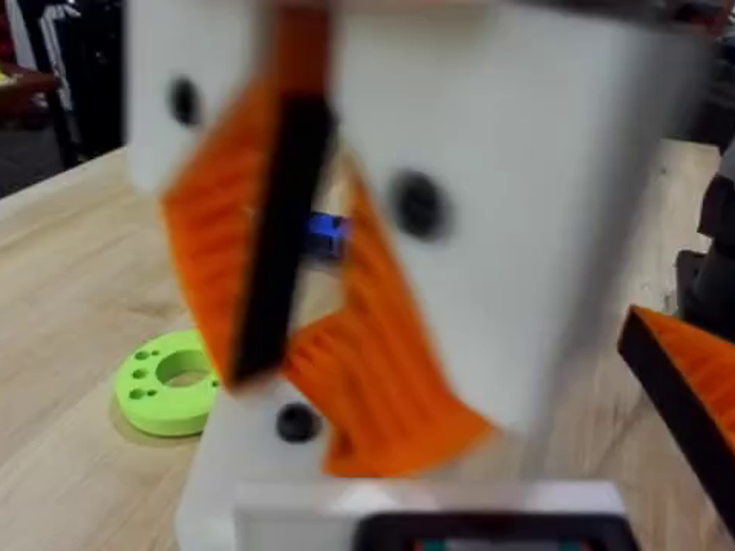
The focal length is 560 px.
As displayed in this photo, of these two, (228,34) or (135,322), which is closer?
(228,34)

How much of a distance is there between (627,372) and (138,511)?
0.34 m

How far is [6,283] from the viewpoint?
0.49m

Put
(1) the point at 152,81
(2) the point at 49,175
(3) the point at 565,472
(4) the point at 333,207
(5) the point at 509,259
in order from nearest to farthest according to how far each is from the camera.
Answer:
(5) the point at 509,259 < (1) the point at 152,81 < (3) the point at 565,472 < (4) the point at 333,207 < (2) the point at 49,175

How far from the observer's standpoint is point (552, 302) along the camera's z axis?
81 millimetres

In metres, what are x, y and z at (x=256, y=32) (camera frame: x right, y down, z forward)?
(-0.019, -0.043, 0.098)

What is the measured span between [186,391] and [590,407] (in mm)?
273

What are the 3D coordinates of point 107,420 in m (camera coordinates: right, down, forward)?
(-0.169, 0.094, 0.362)

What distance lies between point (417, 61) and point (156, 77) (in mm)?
69

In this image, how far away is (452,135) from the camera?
3.17 inches

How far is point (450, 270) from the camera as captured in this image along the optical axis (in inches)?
3.48

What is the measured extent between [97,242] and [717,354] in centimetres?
54.7

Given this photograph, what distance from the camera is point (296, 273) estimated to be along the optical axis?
12.7 centimetres

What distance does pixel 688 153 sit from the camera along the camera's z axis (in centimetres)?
81.2

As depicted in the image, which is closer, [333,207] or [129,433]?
[129,433]

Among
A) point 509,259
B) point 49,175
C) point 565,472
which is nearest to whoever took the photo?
point 509,259

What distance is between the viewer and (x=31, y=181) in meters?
2.63

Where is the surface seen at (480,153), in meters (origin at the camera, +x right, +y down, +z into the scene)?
(0.016, -0.017, 0.079)

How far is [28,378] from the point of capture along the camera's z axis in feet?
1.28

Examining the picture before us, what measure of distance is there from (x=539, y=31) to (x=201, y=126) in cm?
7.2

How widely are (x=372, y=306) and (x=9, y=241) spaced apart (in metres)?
0.56

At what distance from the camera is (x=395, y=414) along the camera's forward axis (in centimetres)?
12.0

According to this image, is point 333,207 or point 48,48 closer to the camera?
point 333,207
